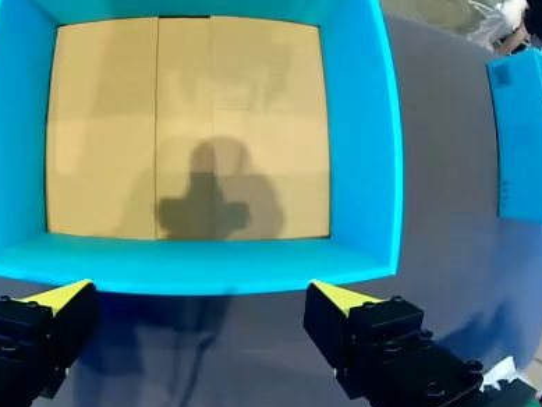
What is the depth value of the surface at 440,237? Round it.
The camera is 0.43 m from the surface at 440,237.
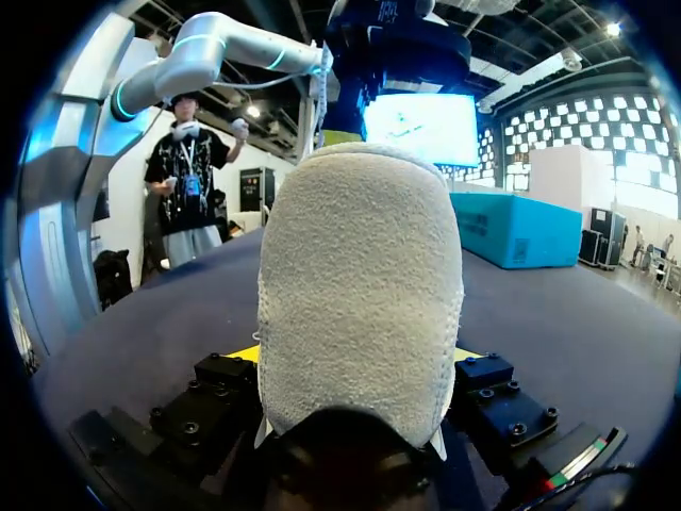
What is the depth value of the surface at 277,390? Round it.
The camera is 0.06 m from the surface at 277,390.
